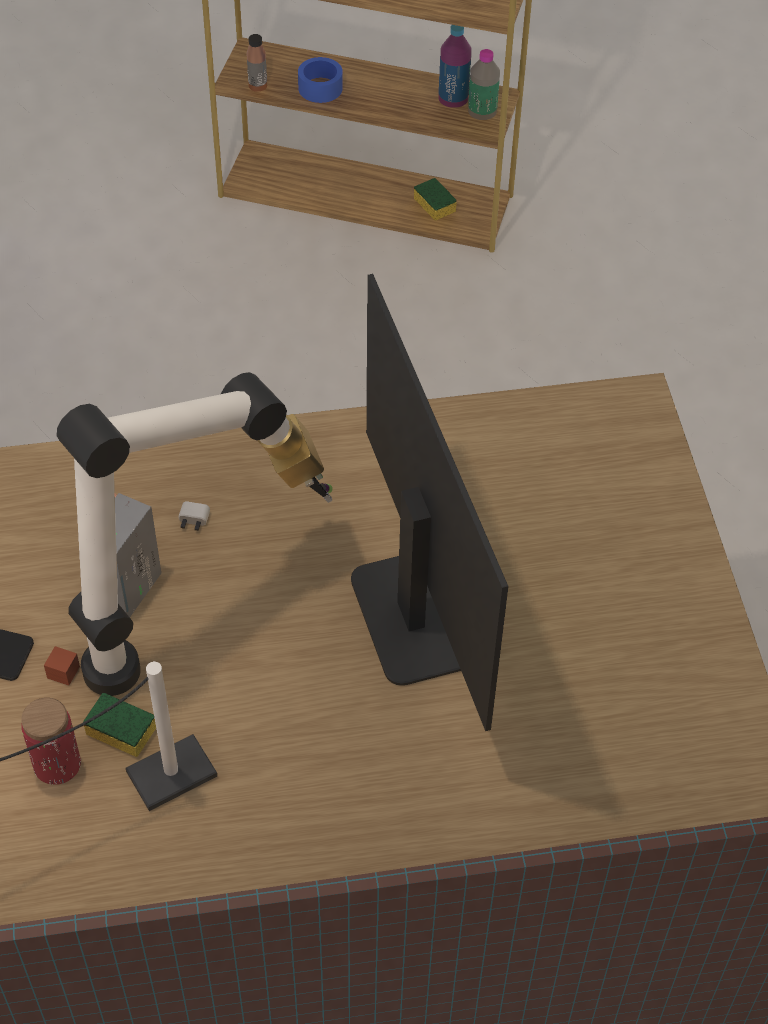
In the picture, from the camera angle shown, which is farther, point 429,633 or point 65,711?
point 429,633

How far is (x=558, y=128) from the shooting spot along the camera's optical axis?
4.394 m

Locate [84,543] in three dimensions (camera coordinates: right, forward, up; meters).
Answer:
(-0.391, 2.274, -0.041)

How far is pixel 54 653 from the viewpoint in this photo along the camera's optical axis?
2.516 metres

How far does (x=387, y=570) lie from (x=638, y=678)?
41.0 cm

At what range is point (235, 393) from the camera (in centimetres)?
231.6

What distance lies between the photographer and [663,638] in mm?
2587

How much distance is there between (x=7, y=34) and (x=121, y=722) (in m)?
2.722

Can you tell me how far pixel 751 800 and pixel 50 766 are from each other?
96.9cm

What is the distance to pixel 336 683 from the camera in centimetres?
253.2

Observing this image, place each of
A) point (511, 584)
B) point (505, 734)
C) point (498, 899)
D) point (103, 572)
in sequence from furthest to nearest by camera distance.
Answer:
point (511, 584) > point (505, 734) > point (103, 572) > point (498, 899)

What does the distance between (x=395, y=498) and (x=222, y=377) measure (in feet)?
4.514

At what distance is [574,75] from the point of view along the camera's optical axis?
14.836ft

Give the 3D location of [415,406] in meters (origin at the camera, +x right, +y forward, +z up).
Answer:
(0.042, 2.309, 0.140)

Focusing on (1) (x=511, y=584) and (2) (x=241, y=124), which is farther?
(2) (x=241, y=124)

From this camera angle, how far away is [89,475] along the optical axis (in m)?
2.138

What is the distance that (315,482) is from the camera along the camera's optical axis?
2489 mm
